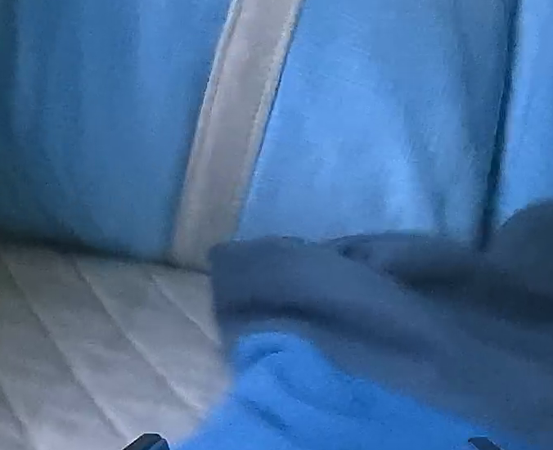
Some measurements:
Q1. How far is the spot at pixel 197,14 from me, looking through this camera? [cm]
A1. 35.7 cm

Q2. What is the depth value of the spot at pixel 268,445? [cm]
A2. 23.3 cm

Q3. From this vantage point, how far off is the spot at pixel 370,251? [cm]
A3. 36.9 cm

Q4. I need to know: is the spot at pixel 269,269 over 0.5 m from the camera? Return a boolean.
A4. false

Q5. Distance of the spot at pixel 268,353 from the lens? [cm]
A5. 28.0 cm

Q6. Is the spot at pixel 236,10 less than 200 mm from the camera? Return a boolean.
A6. false

